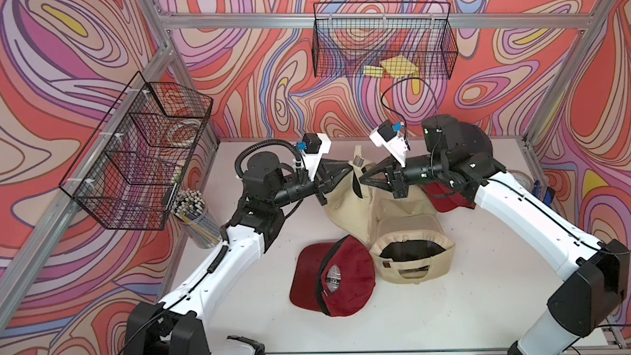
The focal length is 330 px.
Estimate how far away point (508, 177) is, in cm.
55.5
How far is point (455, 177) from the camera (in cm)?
57.4
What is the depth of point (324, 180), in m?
0.64
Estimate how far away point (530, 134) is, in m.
1.23
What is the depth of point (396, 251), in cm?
88.2
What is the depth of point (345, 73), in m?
1.07
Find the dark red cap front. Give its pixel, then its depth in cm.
(338, 278), 89.0 cm
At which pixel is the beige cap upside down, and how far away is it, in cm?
(406, 249), 89.2 cm
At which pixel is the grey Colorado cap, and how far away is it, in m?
(459, 138), 0.603 m
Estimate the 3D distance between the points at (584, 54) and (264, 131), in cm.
107.1
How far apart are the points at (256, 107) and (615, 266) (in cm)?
106.3
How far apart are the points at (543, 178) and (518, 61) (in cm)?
43.1
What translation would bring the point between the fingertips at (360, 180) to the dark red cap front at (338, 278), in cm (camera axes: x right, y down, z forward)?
-5.8, 27.0, 17.8
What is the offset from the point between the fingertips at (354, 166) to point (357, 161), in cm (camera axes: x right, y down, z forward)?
0.7, -1.1, -1.4
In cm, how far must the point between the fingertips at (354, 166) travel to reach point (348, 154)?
3.4
